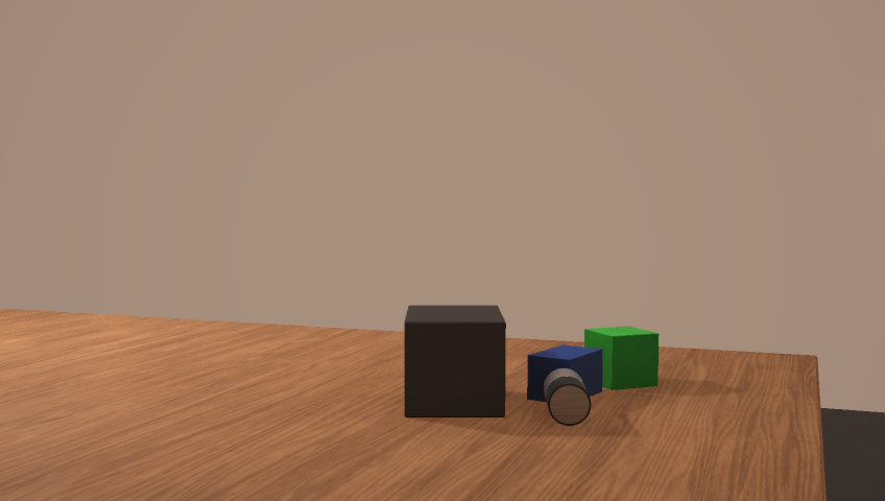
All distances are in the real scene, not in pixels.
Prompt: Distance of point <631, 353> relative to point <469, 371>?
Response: ~14.8 cm

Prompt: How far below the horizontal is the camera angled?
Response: ~4 degrees

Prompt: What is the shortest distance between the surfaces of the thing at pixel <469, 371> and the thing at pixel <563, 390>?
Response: ~2.5 cm

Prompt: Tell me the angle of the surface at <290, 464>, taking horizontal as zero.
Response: ~0 degrees

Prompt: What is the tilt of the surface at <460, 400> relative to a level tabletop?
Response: ~90 degrees

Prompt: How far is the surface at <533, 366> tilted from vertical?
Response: ~0 degrees

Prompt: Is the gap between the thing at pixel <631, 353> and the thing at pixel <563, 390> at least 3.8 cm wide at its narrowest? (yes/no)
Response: Yes

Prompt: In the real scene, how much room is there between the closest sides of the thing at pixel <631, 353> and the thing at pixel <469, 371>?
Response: ~7.5 cm

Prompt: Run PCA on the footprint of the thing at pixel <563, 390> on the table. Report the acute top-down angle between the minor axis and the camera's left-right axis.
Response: ~3 degrees

